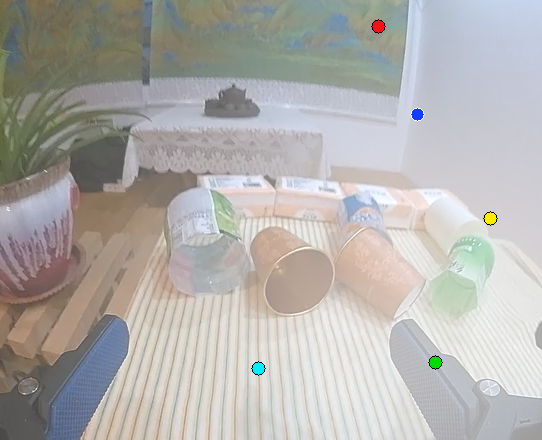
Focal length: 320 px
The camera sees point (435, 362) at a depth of 0.08 metres.
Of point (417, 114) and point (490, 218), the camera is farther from point (417, 114).
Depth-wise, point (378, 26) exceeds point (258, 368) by 1.29 metres.
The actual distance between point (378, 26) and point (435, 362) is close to 1.96 metres.
